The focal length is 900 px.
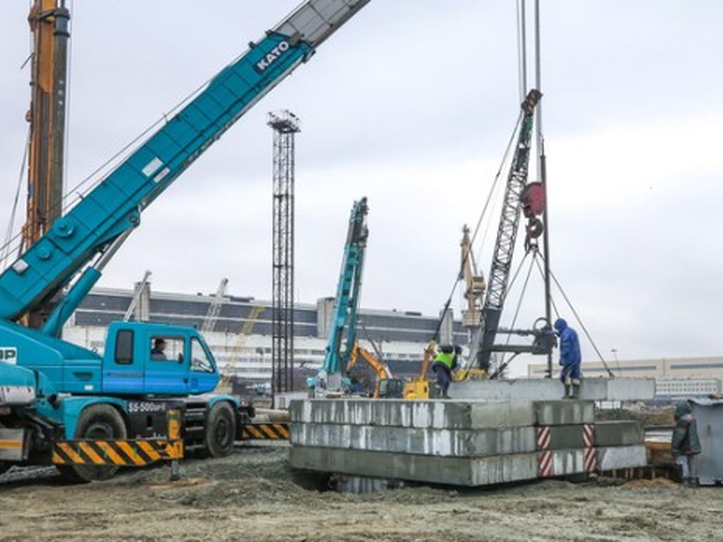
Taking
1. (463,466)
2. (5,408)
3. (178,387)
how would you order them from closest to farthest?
(463,466)
(5,408)
(178,387)

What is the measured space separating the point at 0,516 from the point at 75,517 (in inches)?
40.1

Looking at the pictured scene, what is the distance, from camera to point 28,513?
35.5 feet

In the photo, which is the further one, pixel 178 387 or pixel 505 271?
pixel 505 271

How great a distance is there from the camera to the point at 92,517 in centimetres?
1020

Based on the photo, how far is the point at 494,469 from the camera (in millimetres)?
11540

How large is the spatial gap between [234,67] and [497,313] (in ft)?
77.5

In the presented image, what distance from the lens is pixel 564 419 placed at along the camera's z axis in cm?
1265

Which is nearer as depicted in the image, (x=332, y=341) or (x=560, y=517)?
(x=560, y=517)

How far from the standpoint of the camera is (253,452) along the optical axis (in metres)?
18.2

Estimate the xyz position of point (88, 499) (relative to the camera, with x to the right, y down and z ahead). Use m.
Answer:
(-3.62, 3.03, 12.14)

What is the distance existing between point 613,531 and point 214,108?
11218 millimetres

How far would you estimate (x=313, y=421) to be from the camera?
46.1 feet

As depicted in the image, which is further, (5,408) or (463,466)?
(5,408)

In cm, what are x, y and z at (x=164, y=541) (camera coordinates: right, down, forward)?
(-181, 249, 839)

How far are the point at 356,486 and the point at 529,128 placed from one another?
27.3m

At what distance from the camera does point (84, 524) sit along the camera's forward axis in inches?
384

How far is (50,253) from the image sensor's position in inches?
630

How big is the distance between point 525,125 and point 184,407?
2600 centimetres

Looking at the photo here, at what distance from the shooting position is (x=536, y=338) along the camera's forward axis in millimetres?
29396

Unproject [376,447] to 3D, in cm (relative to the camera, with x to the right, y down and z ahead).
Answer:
(21, 251, 1281)

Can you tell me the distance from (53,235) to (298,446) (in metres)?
5.78

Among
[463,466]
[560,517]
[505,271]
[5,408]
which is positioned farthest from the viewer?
[505,271]
